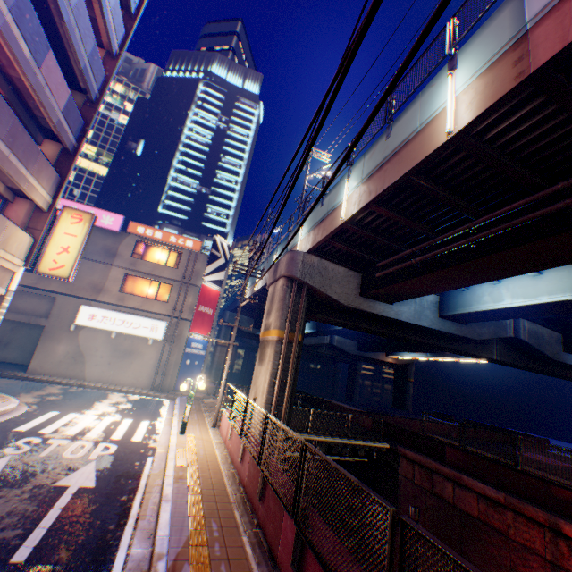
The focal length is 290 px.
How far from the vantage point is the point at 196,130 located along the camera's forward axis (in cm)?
5797

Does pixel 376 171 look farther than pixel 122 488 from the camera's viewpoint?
Yes

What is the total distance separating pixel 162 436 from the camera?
1184 cm

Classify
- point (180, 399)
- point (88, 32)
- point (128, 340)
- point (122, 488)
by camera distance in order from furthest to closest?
1. point (128, 340)
2. point (180, 399)
3. point (88, 32)
4. point (122, 488)

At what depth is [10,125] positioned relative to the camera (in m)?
9.69

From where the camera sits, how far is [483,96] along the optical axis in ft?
20.4

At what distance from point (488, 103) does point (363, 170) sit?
5032 mm

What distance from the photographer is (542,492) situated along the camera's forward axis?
10.3 meters

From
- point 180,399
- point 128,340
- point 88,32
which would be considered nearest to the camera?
point 88,32

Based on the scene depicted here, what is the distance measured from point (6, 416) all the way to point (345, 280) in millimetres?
15507

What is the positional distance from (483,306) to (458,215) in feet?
22.8

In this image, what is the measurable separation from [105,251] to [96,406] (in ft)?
42.1

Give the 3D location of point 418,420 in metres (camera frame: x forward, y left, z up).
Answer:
(23.83, -11.06, -11.21)

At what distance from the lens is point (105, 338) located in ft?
70.8

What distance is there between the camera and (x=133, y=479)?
780cm

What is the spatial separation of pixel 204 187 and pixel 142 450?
53.7 m

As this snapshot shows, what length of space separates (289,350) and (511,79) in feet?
39.6

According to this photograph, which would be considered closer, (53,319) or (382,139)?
(382,139)

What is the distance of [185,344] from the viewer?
23.8 m

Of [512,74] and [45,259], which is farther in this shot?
[45,259]

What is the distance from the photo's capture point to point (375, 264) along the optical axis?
14781mm

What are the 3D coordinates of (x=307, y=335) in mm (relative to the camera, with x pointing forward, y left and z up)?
(37875, -2900, -6569)

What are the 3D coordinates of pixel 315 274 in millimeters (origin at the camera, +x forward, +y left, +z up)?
(14859, -1509, 580)
